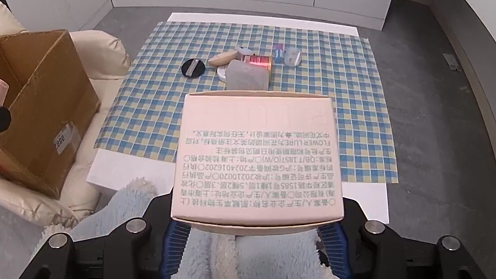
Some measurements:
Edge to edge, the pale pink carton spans 5.0 centimetres.
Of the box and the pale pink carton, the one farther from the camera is the box.
